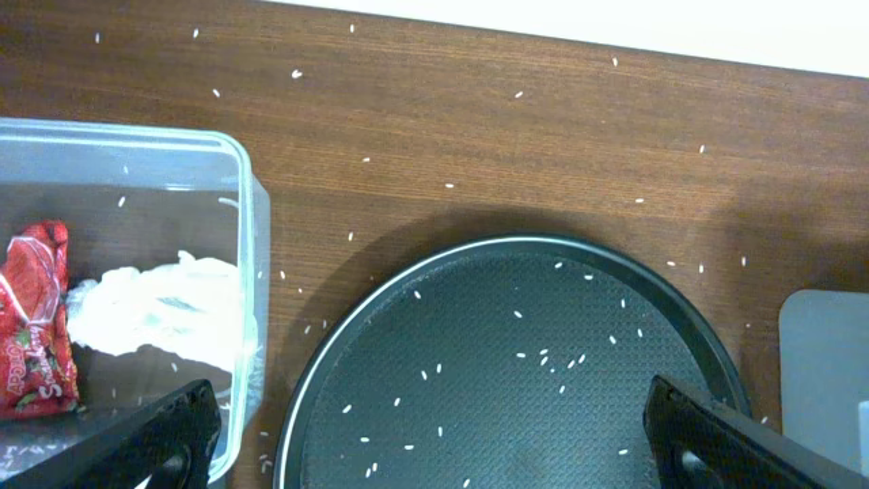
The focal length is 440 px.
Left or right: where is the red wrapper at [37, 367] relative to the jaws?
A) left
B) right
A
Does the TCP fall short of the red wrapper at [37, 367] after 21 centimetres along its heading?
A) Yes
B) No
B
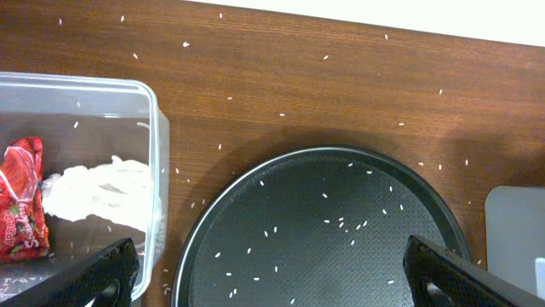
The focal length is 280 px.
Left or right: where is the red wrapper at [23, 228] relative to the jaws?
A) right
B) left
B
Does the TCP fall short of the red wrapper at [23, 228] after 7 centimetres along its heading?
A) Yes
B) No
A
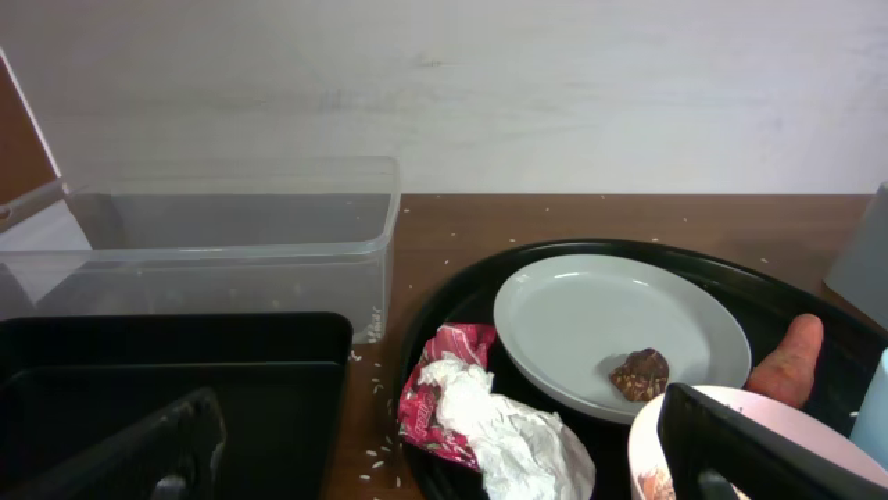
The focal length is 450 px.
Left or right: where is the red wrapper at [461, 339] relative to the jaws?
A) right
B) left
A
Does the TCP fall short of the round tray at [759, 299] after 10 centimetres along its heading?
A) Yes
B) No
A
